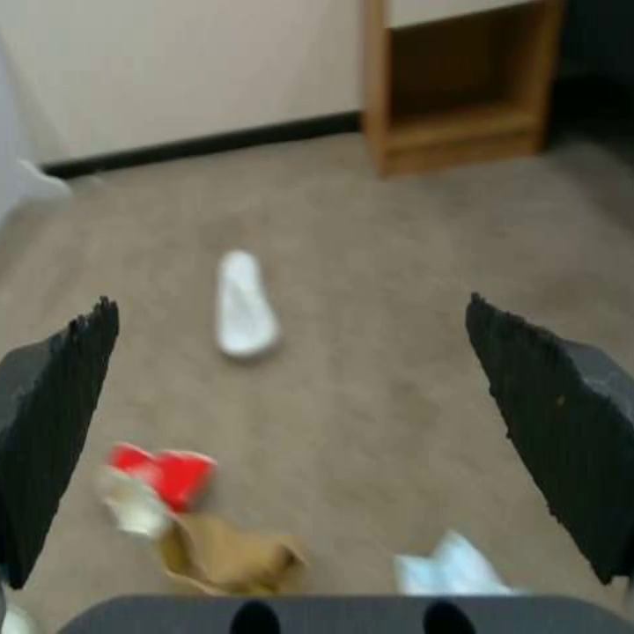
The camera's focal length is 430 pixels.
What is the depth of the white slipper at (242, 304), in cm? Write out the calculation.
Actual span ≈ 9.9 cm
Edges: (217, 304), (269, 304)
Apparent span = 269 - 217 = 52 px
Distance = focal length · actual span / apparent span = 430 · 9.9 / 52 = 81.9 cm
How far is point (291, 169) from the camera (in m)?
1.271
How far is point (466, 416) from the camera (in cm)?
60.9
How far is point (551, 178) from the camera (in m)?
1.007
